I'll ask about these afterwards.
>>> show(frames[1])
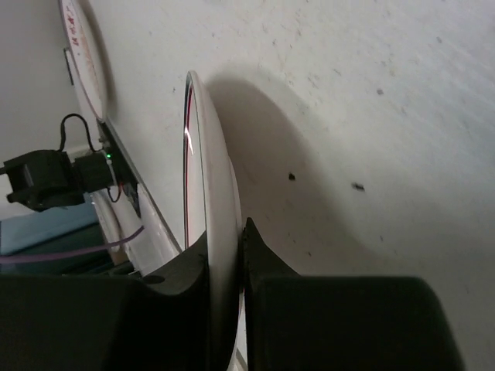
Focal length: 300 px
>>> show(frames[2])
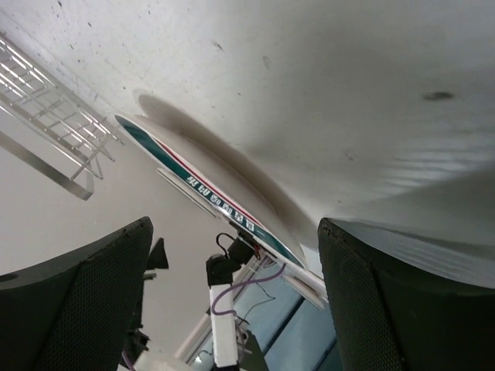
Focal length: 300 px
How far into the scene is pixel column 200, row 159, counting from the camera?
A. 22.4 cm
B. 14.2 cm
B
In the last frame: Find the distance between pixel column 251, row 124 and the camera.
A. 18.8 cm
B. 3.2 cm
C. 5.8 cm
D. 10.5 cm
D
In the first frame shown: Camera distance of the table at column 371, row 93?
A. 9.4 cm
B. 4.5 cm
A
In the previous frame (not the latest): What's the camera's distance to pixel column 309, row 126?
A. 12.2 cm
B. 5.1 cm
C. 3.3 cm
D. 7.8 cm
A
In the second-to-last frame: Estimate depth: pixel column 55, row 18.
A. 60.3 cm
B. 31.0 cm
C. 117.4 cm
A
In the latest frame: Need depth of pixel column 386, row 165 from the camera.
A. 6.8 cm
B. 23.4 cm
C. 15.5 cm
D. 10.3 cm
A
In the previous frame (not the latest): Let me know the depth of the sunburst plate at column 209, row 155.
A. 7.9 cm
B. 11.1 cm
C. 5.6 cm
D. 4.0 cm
B
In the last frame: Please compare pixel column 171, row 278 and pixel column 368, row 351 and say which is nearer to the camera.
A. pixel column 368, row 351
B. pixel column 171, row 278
A
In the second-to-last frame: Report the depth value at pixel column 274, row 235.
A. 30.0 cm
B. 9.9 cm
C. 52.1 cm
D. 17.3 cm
D
